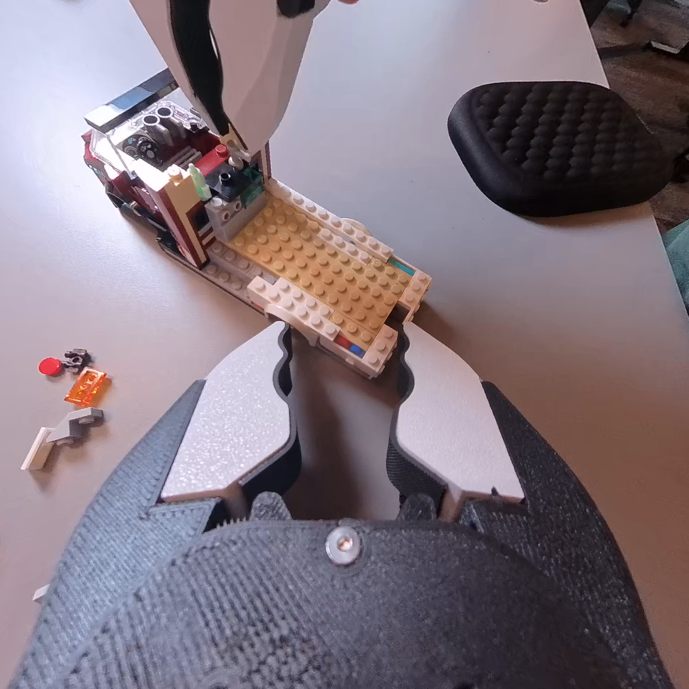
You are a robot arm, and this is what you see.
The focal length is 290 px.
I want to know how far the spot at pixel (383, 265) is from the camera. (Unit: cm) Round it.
~16 centimetres
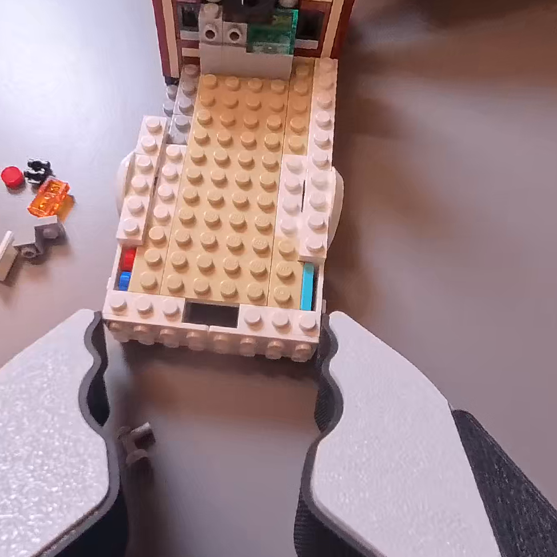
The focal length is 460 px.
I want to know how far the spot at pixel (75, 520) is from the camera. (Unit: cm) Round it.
~6 centimetres
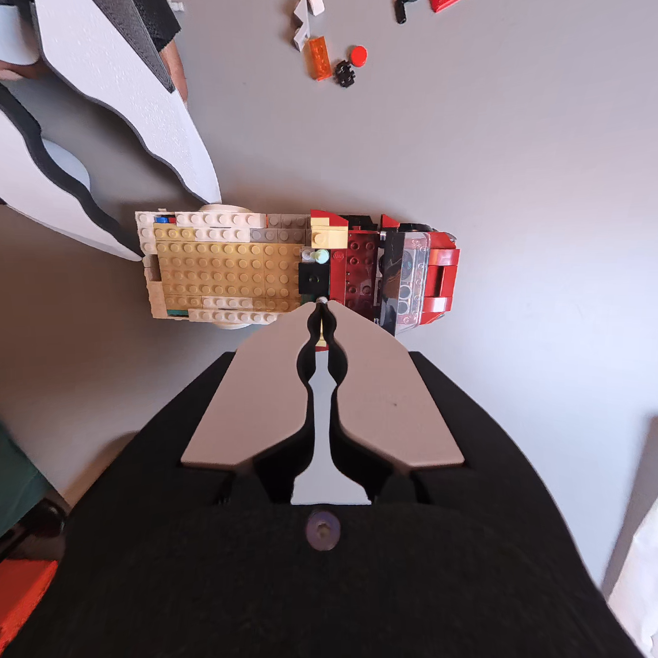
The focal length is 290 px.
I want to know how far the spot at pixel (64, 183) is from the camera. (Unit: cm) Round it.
~13 centimetres
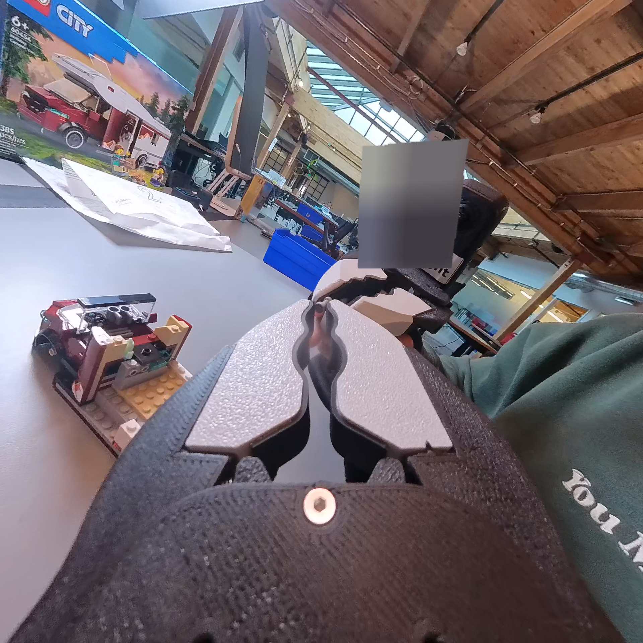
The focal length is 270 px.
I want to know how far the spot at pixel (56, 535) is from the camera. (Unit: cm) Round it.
~13 centimetres
